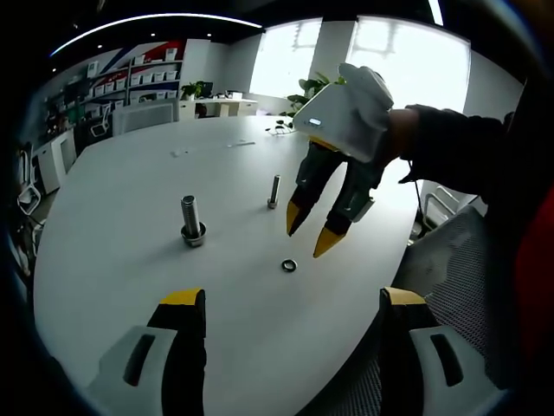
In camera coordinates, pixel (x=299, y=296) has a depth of 19.6 cm.
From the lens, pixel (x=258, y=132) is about 78.0 cm away.
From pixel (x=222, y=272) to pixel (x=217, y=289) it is 2.4 cm.
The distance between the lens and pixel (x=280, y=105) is 334.6 cm.
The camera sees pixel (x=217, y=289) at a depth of 18.1 cm.
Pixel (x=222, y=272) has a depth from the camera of 20.0 cm.
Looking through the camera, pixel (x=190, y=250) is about 21.2 cm away.
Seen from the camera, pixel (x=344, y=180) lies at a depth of 18.1 cm.
